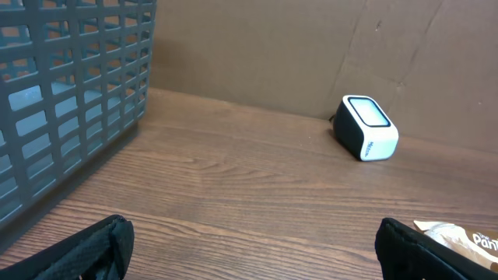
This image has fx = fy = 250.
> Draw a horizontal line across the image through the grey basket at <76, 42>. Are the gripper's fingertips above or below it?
Below.
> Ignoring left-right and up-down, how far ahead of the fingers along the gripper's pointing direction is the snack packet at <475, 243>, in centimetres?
14.9 cm.
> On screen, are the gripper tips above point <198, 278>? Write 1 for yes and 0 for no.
1.
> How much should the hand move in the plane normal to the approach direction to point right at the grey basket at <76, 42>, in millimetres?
Left: 152 mm, then up: 53 mm.
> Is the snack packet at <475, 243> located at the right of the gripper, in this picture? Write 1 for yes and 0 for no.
1
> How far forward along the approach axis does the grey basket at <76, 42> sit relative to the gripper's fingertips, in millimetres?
165 mm.
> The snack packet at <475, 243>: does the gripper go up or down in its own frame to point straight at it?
Down.
